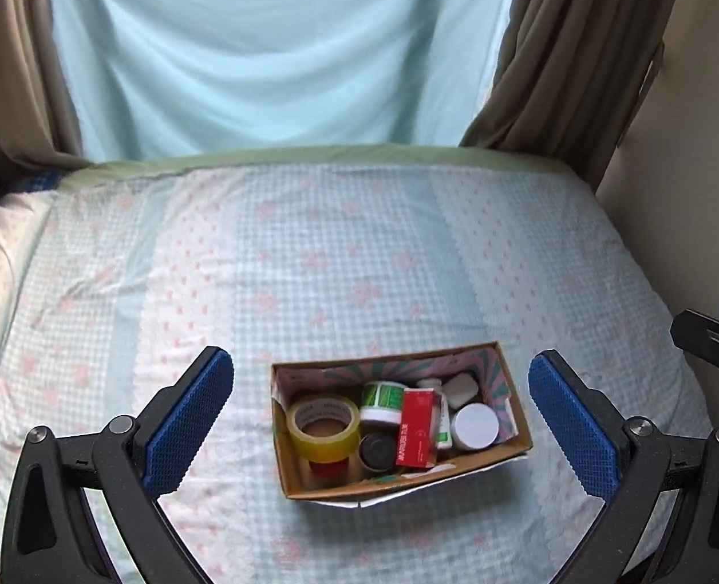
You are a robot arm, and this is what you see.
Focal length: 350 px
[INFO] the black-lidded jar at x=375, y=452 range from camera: 0.431 meters
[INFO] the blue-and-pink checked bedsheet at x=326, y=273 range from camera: 0.623 meters
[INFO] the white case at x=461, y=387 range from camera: 0.520 meters
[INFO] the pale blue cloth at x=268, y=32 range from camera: 0.710 meters
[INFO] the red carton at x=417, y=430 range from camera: 0.421 meters
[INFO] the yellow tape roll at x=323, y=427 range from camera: 0.480 meters
